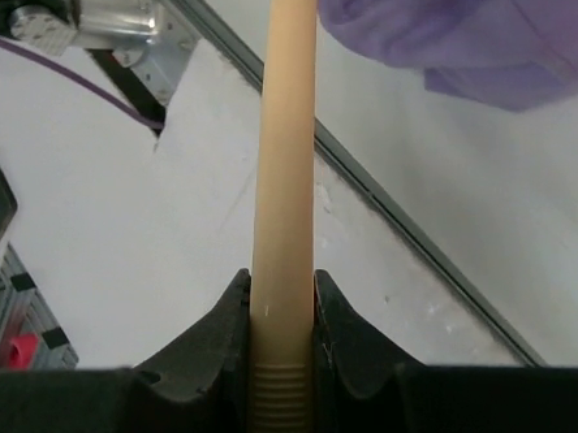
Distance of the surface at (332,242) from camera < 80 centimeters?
Yes
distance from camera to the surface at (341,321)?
10.2 centimeters
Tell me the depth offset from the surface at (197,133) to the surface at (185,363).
-41.5 centimeters
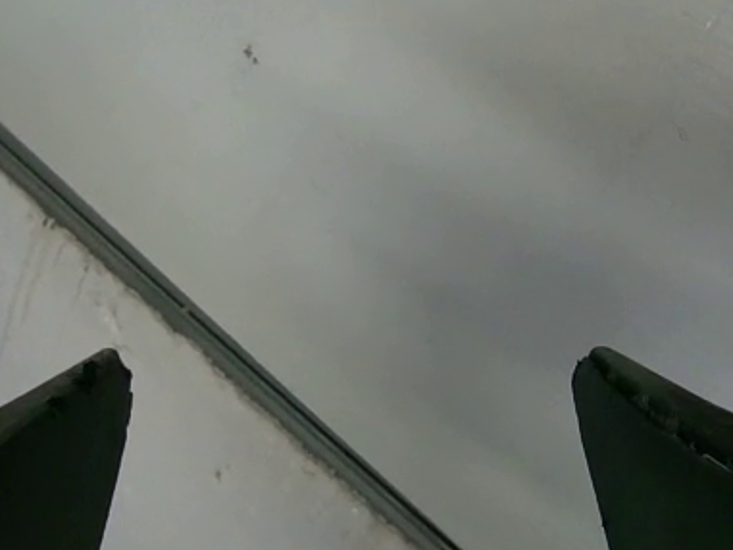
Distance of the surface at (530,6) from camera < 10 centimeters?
No
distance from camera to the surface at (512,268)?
27.5 centimeters
